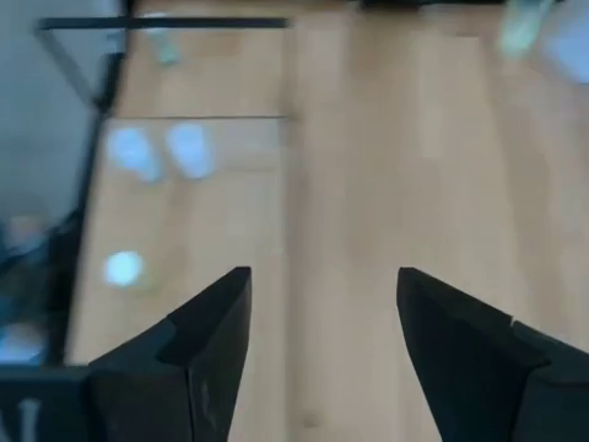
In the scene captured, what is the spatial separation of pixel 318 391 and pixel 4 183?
58.61 inches

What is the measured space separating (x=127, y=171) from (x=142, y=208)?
0.153ft

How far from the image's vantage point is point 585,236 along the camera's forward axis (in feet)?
1.498

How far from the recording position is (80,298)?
1.201 feet

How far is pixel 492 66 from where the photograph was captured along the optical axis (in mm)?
529

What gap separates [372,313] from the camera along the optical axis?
41.9 cm

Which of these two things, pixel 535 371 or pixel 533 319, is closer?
pixel 535 371

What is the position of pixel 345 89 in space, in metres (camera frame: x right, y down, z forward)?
(0.065, -0.170, 0.509)

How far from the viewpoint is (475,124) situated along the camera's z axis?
499 millimetres

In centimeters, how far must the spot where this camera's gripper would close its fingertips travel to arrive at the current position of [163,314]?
29.5

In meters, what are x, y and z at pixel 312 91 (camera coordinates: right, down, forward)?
(0.022, -0.166, 0.506)

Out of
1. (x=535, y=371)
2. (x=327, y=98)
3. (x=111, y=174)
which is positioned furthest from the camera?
(x=327, y=98)

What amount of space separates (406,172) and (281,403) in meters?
0.291

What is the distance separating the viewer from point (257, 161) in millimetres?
421

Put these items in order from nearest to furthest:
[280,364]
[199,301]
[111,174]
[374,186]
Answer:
[199,301] → [280,364] → [111,174] → [374,186]

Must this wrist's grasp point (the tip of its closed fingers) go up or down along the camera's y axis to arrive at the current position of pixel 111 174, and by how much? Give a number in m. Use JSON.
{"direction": "up", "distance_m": 0.066}

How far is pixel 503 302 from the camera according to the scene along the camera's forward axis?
1.405 ft

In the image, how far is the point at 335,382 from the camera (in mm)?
396

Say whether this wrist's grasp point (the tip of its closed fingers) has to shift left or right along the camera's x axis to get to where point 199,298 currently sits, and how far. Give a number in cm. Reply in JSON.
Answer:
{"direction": "left", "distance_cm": 2.7}

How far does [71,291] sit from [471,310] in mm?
408

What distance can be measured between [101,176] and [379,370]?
350 mm

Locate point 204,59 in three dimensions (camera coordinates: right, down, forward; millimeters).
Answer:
(-119, -213, 515)

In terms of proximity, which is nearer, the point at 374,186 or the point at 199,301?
the point at 199,301

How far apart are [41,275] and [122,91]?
10.03 inches

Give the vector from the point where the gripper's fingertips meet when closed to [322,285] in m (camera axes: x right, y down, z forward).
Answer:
(0.022, 0.051, 0.317)

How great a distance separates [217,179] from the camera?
0.412 metres

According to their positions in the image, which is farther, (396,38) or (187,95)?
(396,38)
